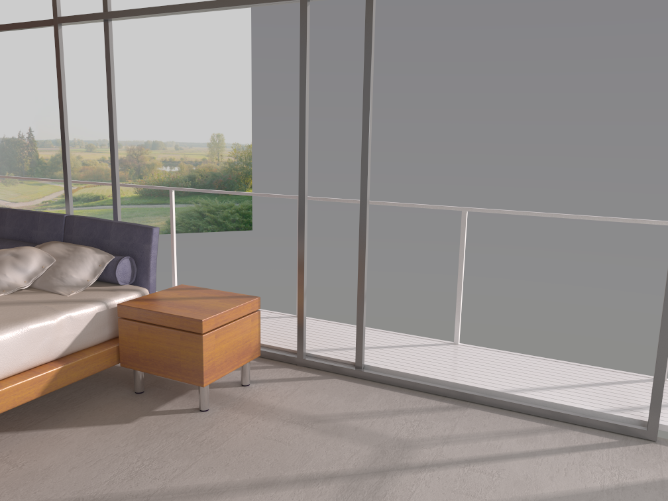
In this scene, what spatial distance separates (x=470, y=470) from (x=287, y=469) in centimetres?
87

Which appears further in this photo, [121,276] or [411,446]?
[121,276]

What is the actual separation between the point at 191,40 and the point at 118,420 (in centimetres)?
2211

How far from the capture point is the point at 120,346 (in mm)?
3477

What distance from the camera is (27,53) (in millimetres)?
20760

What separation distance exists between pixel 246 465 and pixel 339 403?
0.83m

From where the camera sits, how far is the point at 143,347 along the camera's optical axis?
3.39 meters

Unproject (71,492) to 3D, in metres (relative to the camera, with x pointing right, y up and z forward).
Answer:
(-1.14, -1.05, 2.55)

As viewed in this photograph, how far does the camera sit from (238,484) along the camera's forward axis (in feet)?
8.67

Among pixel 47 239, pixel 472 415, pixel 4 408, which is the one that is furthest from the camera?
pixel 47 239

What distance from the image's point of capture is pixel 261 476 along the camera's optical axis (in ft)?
8.89

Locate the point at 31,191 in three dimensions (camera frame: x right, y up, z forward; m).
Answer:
(-11.10, 2.17, 21.56)

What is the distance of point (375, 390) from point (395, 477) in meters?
0.96

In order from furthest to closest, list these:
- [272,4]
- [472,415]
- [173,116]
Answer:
1. [173,116]
2. [272,4]
3. [472,415]

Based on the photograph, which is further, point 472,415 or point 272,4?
point 272,4

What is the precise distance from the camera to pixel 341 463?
9.28 feet

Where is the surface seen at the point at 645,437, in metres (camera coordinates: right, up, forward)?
(1.65, -0.99, 3.11)

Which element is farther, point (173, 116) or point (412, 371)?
point (173, 116)

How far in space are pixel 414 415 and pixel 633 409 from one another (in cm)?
122

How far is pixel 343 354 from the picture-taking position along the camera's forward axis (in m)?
4.06

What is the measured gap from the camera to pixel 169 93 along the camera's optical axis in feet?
75.2

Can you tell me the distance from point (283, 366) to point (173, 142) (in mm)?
20798

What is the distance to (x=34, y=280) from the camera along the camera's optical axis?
12.2ft
